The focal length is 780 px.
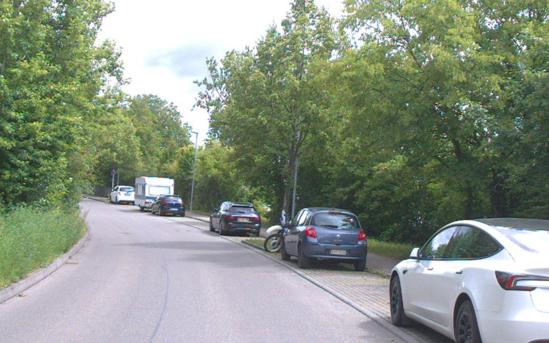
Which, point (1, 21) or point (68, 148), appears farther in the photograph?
point (68, 148)

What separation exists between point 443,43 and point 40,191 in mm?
11746

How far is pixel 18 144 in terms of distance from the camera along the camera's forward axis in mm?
20796

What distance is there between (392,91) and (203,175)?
135ft

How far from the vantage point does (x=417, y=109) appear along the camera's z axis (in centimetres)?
2031

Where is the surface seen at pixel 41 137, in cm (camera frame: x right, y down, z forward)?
(-613, -86, 2076)

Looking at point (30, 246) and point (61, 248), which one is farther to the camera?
point (61, 248)

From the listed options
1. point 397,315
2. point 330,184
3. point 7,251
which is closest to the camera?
point 397,315

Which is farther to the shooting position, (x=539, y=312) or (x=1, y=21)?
(x=1, y=21)

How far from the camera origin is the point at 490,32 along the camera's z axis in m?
19.7

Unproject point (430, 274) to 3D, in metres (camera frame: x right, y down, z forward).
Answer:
(1.84, 1.16, 9.07)

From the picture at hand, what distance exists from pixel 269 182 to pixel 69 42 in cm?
2197

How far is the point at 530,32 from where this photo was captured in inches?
731

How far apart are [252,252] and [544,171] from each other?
36.3ft

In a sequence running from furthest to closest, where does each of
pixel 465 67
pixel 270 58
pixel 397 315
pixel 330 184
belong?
pixel 330 184, pixel 270 58, pixel 465 67, pixel 397 315

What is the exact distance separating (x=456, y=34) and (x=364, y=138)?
21.6 ft

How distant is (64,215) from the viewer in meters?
22.6

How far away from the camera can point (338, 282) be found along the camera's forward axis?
1588 centimetres

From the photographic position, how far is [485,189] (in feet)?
75.0

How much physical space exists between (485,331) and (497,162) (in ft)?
42.6

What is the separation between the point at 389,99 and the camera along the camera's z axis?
67.6ft

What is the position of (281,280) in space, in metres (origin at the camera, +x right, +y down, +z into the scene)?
(0.14, 2.21, 16.53)

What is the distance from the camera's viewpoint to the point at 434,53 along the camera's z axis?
18.0 meters
